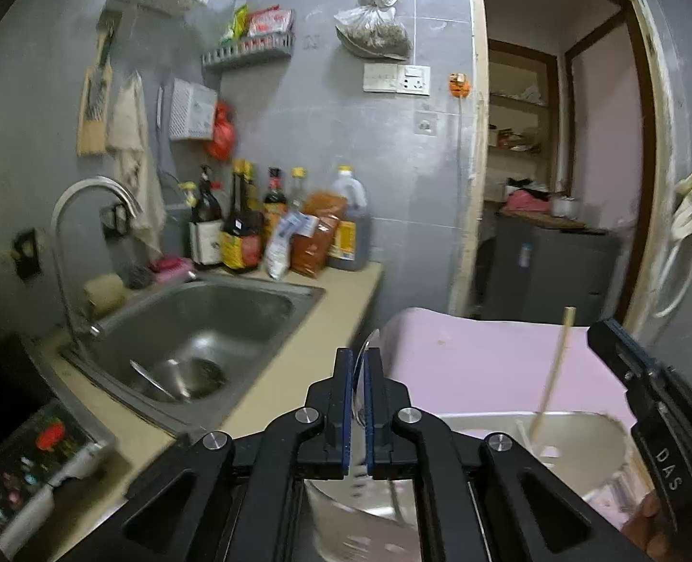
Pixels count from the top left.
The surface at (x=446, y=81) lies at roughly 60.1 cm from the camera.
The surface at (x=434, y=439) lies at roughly 6.6 cm from the camera.
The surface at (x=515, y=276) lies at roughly 120.4 cm from the camera.
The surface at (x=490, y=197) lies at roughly 178.2 cm from the camera.
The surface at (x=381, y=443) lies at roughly 7.1 cm from the camera.
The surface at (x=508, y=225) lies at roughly 131.1 cm from the camera.
